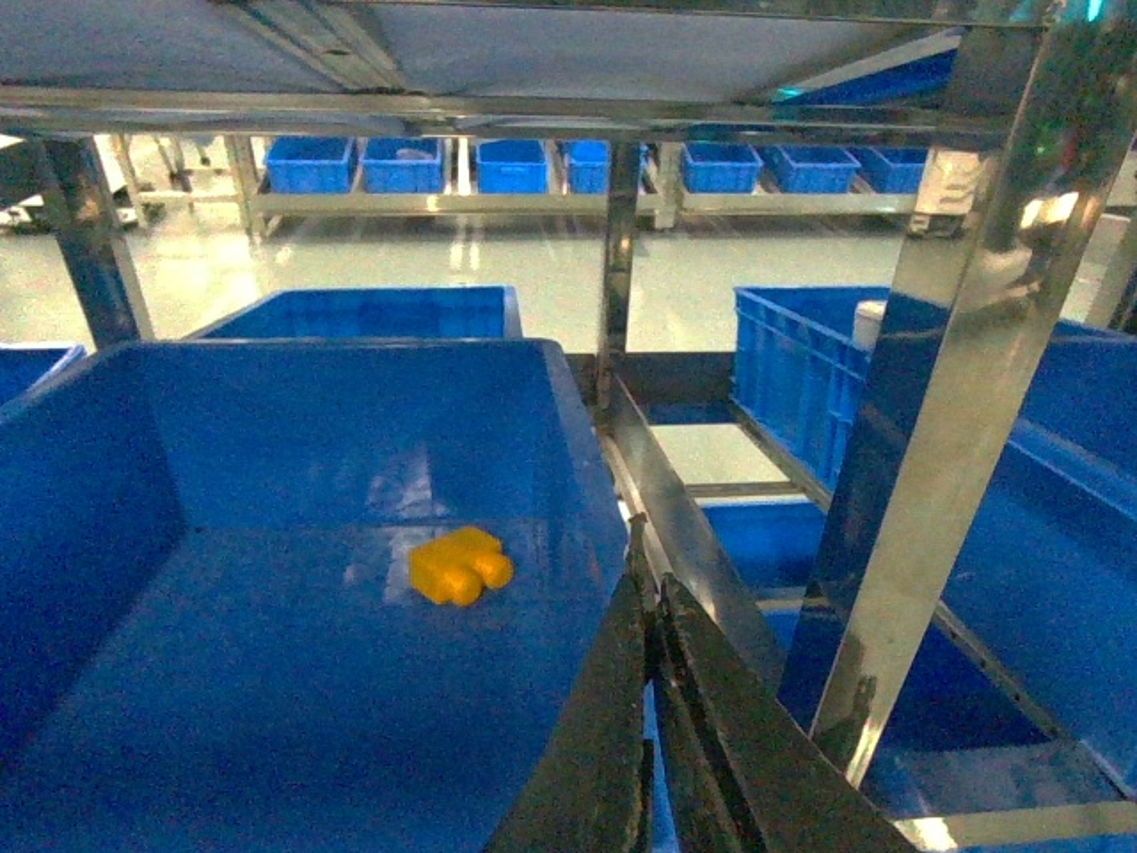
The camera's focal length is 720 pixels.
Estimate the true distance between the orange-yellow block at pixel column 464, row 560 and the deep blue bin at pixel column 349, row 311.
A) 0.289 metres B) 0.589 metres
B
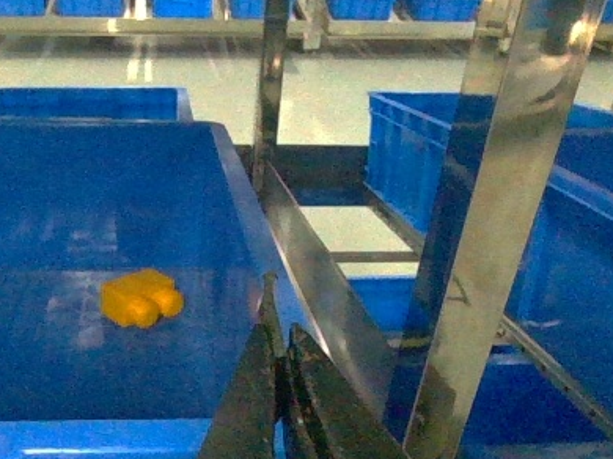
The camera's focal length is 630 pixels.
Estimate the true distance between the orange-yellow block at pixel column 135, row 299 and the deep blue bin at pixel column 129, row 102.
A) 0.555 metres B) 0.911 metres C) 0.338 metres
A
